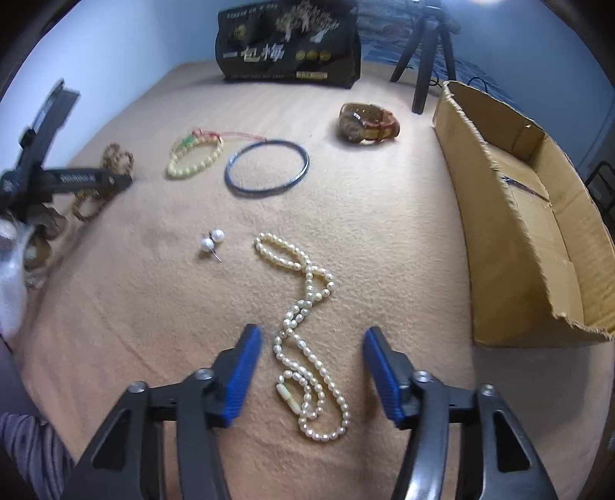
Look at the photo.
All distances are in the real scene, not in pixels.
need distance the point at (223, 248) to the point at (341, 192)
90 millimeters
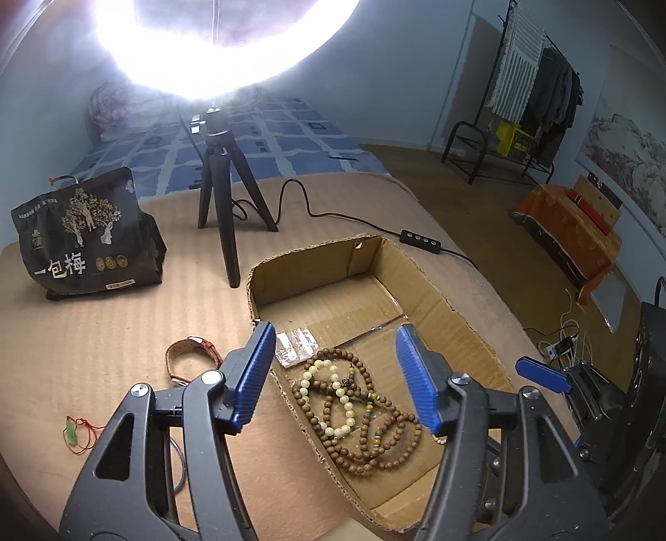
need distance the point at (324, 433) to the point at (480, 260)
1030 millimeters
